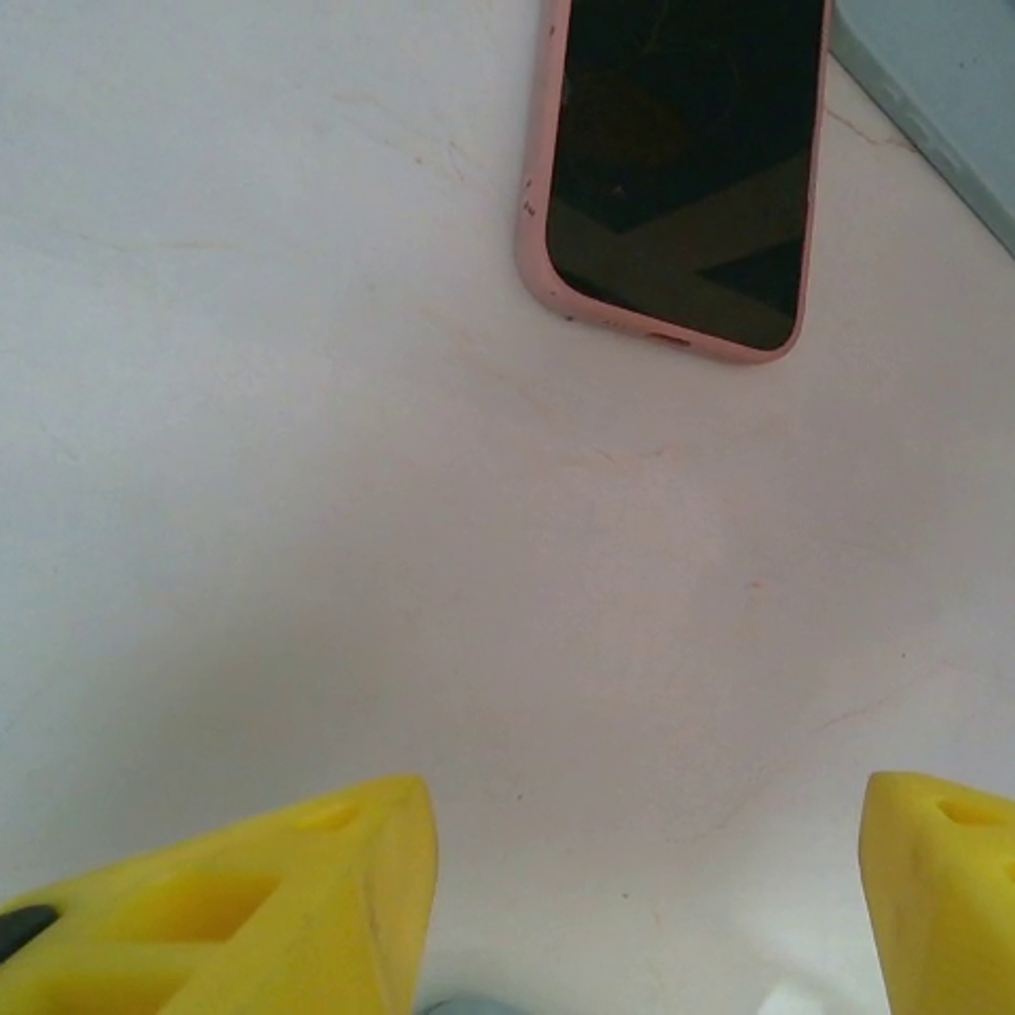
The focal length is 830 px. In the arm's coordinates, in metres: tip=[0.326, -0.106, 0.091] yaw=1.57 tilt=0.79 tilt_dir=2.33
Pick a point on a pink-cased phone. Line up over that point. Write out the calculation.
Pink-cased phone: at (544, 284)
Going straight down, the gripper lands at: (407, 717)
Offset right in the picture ≈ 0.024 m
Offset up in the picture ≈ 0.083 m
Picture right, in the arm's axes = (cos(yaw), sin(yaw)) = (cos(1.57), sin(1.57)) = (0.001, 1.000)
Picture up, in the arm's axes = (-sin(yaw), cos(yaw)) = (-1.000, 0.001)
Move = offset right · picture right + offset up · picture up = 0.024 · (0.001, 1.000) + 0.083 · (-1.000, 0.001) = (-0.083, 0.024) m
New position = tip + move = (0.326, -0.106) + (-0.083, 0.024) = (0.243, -0.082) m
Length of the move = √((-0.083)² + 0.024²) = 0.086 m
Lined up before the move (within 0.02 m)? 0.086 ≥ 0.02, so no
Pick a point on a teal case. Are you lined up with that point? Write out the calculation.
Teal case: at (982, 79)
Going straight down, the gripper lands at: (407, 717)
Offset right in the picture ≈ 0.181 m
Offset up in the picture ≈ 0.178 m
Picture right, in the arm's axes = (cos(yaw), sin(yaw)) = (cos(1.57), sin(1.57)) = (0.001, 1.000)
Picture up, in the arm's axes = (-sin(yaw), cos(yaw)) = (-1.000, 0.001)
Move = offset right · picture right + offset up · picture up = 0.181 · (0.001, 1.000) + 0.178 · (-1.000, 0.001) = (-0.178, 0.181) m
New position = tip + move = (0.326, -0.106) + (-0.178, 0.181) = (0.148, 0.075) m
Length of the move = √((-0.178)² + 0.181²) = 0.254 m
Lined up (within 0.02 m)? 0.254 ≥ 0.02, so no
